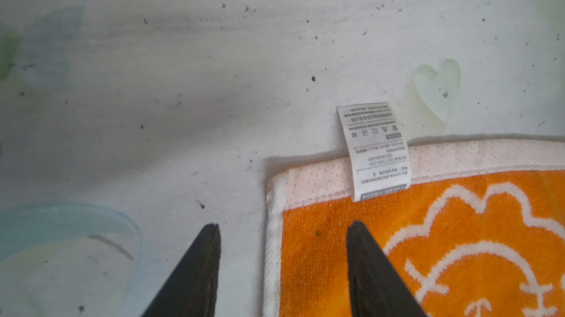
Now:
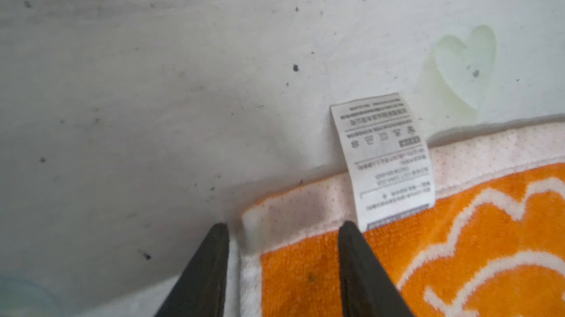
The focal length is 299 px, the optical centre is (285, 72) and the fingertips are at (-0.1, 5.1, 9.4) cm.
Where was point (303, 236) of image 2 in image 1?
[314, 201]
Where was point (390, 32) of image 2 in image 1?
[381, 58]
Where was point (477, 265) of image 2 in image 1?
[447, 247]
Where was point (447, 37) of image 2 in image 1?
[423, 66]
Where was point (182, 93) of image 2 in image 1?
[235, 89]
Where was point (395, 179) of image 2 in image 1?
[382, 162]
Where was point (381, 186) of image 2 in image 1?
[372, 166]
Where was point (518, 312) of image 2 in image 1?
[482, 294]
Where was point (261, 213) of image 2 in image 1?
[286, 178]
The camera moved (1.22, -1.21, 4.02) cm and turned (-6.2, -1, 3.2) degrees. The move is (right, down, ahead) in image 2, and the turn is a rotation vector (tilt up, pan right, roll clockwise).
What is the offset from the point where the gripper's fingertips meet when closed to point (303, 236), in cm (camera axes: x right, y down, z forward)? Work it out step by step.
Same point in image 1: (314, 201)
Lens distortion: small
Without the rotation = (314, 201) rotated by (6.2, 1, -3.2) degrees = (324, 163)
Parallax in y = 163 − 236 = -73 px
Pixels from centre = 163 − 72 = 91 px
Depth = (focal length × move down − pixels from centre × move ahead) / parallax = (299 × (-1.21) − 91 × 4.02) / (-73) = (-361.79 − 365.82) / (-73) = -727.61 / (-73) = 10.0 cm
Right of the camera ≈ 0.6 cm
Down from the camera ≈ 5.1 cm
From the fingertips = (right, down, depth) − fingertips = (0.6, 5.1, 10.0) − (-0.1, 5.1, 9.4) = (0.7, 0.0, 0.6) cm
Would closing now pinch that exact spot? yes
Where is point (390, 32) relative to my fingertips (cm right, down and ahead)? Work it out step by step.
Same point in image 1: (381, 58)
Lens distortion: small, but non-square pixels can throw off triangulation
Depth ≈ 11.3 cm
Right of the camera = (x − centre x) × depth / focal length = (390 − 285) × 11.3 / 299 = 4.0 cm
Down from the camera = (y − centre y) × depth / focal length = (32 − 72) × 11.3 / 299 = -1.5 cm
From the fingertips = (right, down, depth) − fingertips = (4.0, -1.5, 11.3) − (-0.1, 5.1, 9.4) = (4.1, -6.6, 1.9) cm
Would closing now pinch that exact spot? no
